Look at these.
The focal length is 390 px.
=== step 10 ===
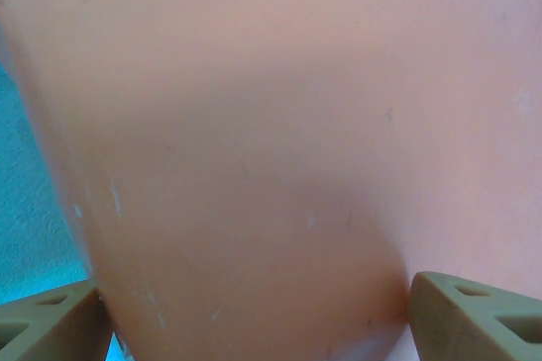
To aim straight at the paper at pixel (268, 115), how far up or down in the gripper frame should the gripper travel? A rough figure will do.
up: 40 mm

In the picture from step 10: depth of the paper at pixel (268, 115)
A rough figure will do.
91 mm

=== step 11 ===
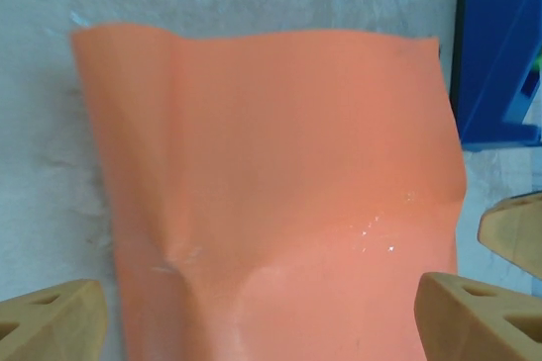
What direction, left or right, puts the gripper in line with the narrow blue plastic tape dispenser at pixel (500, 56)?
right

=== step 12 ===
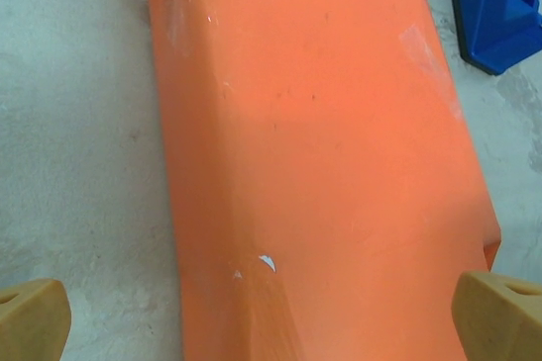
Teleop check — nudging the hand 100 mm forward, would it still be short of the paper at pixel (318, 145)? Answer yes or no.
no

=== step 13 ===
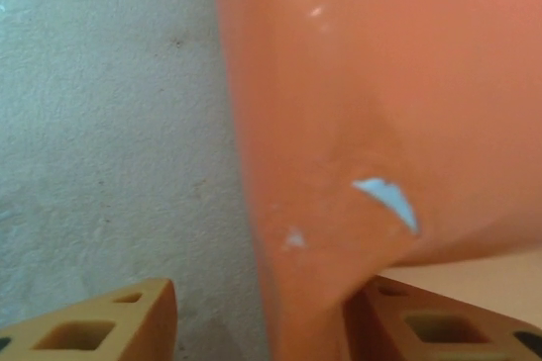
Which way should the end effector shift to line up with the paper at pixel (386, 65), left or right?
right

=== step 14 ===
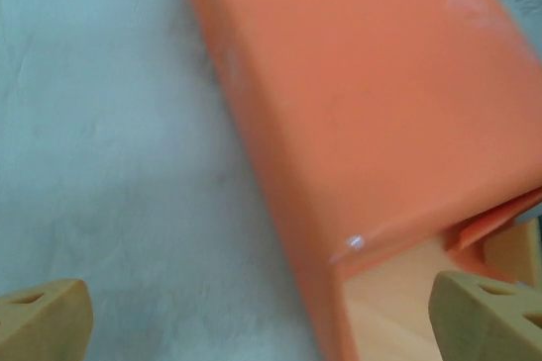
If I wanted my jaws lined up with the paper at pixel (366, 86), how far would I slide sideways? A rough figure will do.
right: 50 mm

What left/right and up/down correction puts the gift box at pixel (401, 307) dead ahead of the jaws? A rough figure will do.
right: 78 mm and down: 94 mm

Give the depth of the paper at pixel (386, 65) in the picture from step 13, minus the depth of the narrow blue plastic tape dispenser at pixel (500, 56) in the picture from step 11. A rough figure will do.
-211 mm

